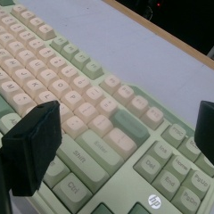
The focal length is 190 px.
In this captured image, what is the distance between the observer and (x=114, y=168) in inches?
5.94

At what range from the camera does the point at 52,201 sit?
13.1 centimetres

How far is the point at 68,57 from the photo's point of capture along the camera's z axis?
225mm

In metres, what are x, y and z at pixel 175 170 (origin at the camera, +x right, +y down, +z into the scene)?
(0.056, 0.052, 0.157)

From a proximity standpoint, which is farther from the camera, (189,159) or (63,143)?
(189,159)

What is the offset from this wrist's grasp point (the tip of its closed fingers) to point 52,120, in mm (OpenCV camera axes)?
(-37, 0, -24)

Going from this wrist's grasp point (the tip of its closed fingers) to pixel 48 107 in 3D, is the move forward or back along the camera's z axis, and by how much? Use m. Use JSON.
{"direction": "back", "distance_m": 0.022}

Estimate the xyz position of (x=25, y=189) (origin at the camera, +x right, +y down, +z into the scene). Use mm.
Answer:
(-29, 29, 69)

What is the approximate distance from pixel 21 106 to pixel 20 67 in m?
0.053

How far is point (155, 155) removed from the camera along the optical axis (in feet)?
0.537

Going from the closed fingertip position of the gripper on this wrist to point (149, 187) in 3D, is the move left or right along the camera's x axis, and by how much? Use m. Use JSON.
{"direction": "right", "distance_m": 0.021}

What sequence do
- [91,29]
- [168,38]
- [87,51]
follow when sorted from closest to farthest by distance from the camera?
[87,51] < [91,29] < [168,38]

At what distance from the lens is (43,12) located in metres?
0.351

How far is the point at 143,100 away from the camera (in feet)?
0.642

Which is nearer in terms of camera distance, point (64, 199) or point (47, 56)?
point (64, 199)

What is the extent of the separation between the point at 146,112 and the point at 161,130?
2.3 cm

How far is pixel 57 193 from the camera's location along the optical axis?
5.24 inches

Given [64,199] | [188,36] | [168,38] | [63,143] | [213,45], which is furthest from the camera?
[188,36]

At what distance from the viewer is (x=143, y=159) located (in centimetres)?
15.8

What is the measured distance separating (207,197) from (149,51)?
270 mm

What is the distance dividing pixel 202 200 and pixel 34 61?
203 mm

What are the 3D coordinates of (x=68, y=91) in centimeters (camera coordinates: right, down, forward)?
(-3.8, -1.5, 19.2)

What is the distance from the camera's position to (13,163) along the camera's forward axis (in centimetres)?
6.7

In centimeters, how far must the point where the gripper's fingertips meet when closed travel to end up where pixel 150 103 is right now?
10.4

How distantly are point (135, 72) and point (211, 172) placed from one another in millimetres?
179

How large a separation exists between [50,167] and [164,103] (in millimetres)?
183

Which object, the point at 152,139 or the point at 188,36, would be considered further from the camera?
the point at 188,36
